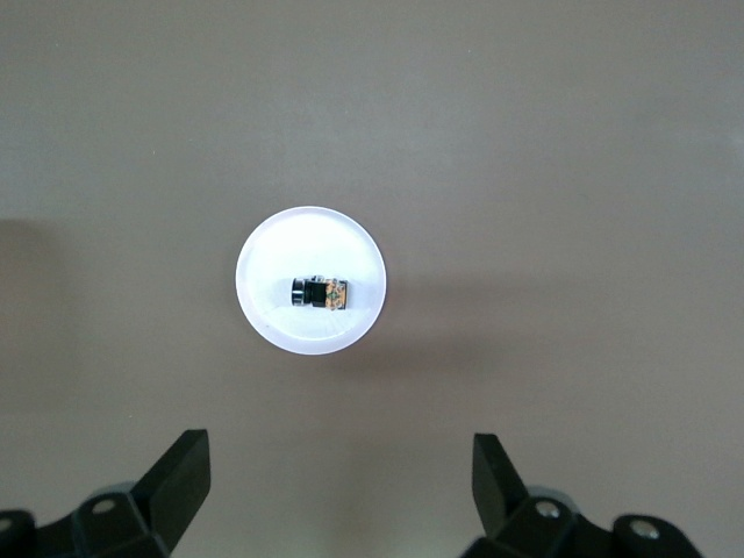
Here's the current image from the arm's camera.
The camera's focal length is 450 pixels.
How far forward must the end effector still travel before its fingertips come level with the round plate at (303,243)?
0.407 m
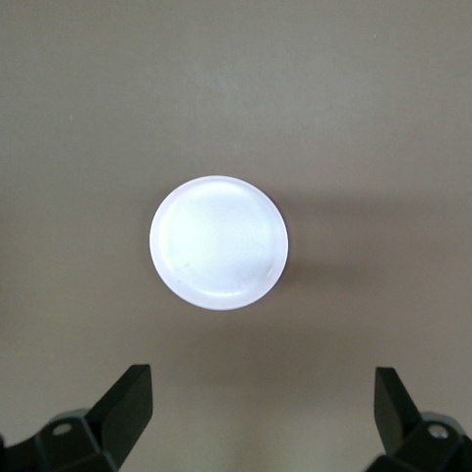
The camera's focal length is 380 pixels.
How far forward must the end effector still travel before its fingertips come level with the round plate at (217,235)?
0.363 m
